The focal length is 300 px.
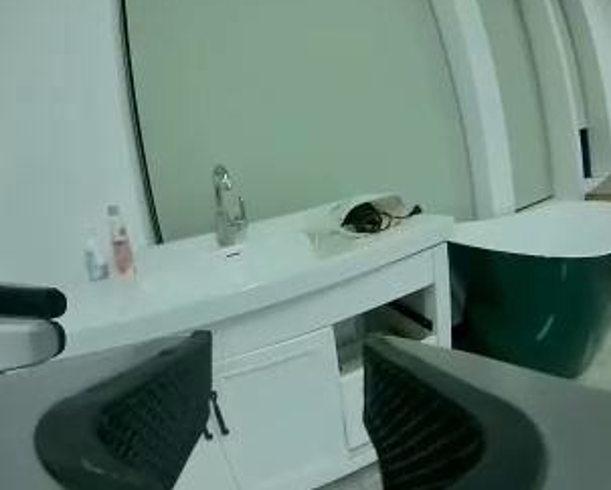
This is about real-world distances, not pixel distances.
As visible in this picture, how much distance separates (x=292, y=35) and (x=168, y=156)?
72.3 cm

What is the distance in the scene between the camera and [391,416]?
102mm

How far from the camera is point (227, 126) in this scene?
1072mm

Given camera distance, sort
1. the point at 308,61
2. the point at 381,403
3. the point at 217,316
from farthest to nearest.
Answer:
1. the point at 308,61
2. the point at 217,316
3. the point at 381,403

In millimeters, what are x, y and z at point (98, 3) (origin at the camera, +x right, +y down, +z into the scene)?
(-684, -771, 670)

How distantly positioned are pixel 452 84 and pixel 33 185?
1.911 metres

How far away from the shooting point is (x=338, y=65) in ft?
3.872

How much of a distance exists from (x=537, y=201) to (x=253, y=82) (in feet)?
6.629

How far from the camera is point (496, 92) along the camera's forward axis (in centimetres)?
134.7

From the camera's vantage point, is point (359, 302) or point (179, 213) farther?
point (179, 213)

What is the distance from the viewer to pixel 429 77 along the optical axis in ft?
4.473

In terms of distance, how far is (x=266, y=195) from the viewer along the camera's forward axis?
1183 mm

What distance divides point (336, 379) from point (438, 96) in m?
1.408

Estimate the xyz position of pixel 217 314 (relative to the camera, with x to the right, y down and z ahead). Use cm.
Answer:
(-16.2, 13.4, 56.2)

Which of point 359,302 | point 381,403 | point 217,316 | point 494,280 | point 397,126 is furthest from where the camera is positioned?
point 397,126

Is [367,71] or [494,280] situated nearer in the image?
[494,280]

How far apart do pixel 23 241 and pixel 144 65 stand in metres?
0.756

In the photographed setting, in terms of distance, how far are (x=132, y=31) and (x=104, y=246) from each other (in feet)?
2.658

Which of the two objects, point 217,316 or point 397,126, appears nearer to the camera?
point 217,316

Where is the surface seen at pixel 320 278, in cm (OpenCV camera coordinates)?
(3.0, 6.7, 61.8)

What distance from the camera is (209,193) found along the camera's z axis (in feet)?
3.613

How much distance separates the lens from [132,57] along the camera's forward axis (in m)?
0.887

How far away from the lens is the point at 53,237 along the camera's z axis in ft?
2.590
